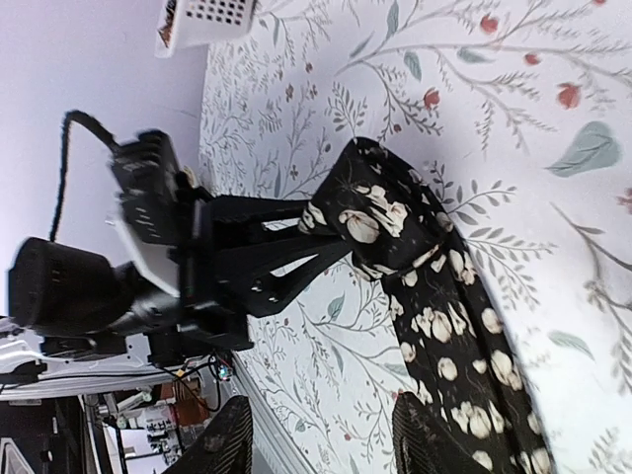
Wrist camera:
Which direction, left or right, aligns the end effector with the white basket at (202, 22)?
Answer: Left
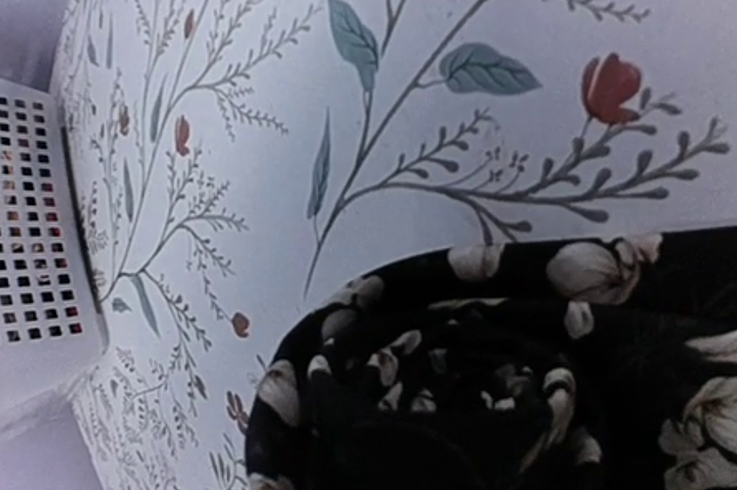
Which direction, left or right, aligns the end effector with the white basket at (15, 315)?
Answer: Left
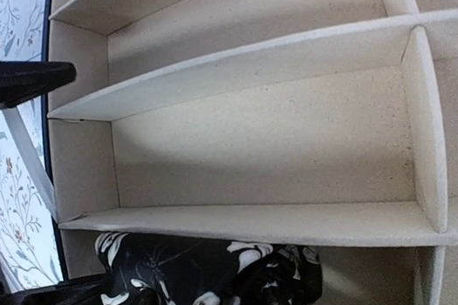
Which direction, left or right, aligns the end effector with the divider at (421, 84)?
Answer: Right
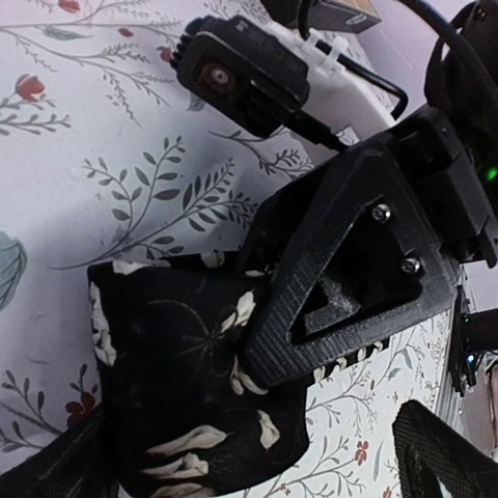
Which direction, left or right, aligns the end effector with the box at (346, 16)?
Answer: Right
